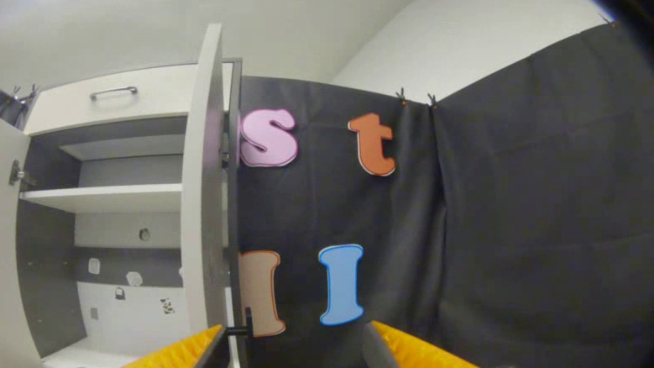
In the real scene, the spot at (394, 88) and the spot at (117, 320) are separated by 74.7 inches, point to point.
In the real scene, the spot at (254, 35) and the spot at (258, 147) are separated by 64.3 inches, point to point.
In the real scene, the spot at (511, 155) and the spot at (445, 258) are separated by 20.5 inches, point to point.
